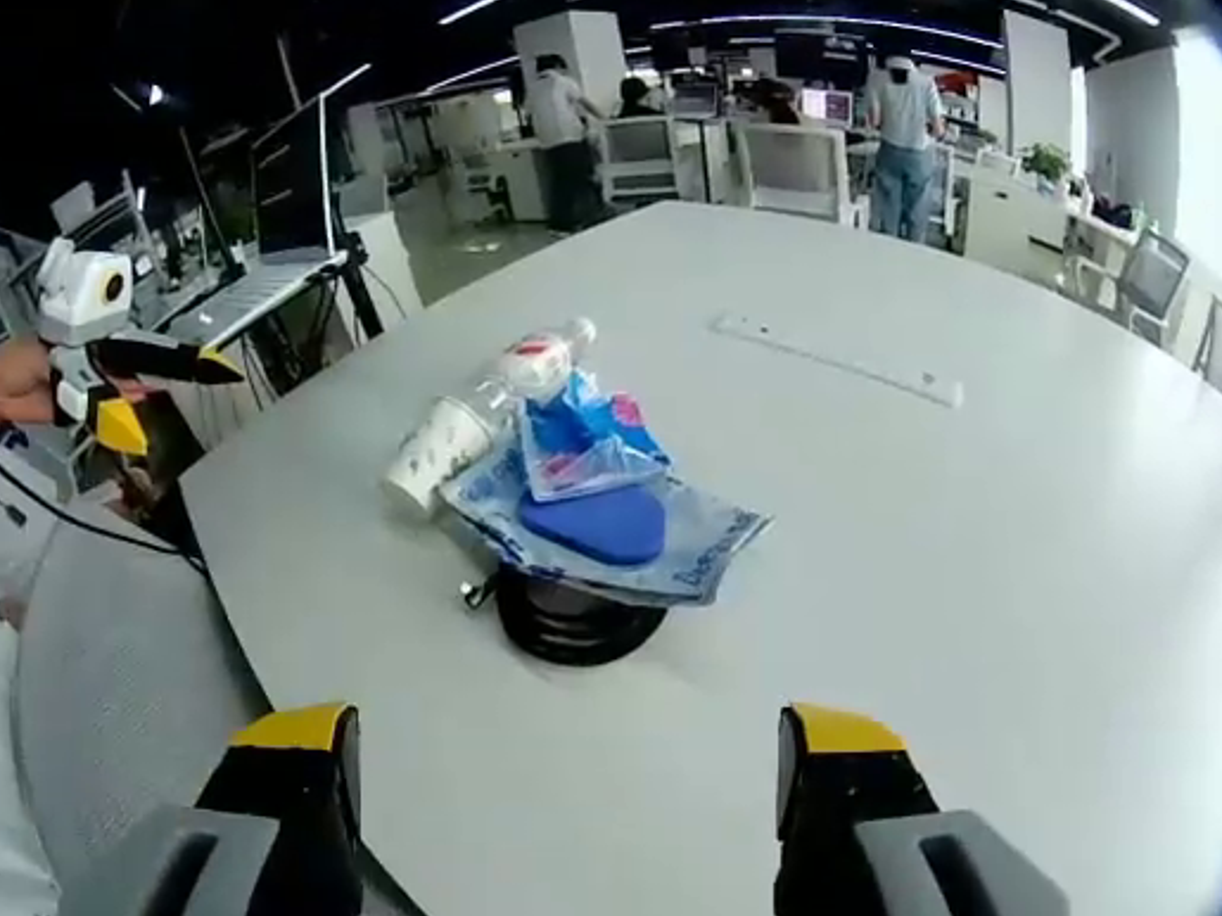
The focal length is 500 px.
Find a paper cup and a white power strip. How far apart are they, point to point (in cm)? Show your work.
Paper cup: at (454, 437), depth ≈ 37.9 cm
White power strip: at (919, 383), depth ≈ 40.5 cm
Gap across the image ≈ 45.6 cm
Depth gap = 40.5 - 37.9 = 2.6 cm
Distance = sqrt(gap across the image^2 + depth gap^2) = sqrt(45.6^2 + 2.6^2) = 45.7 cm
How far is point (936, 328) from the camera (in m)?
0.475
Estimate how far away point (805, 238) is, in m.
0.756
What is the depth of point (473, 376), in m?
0.555
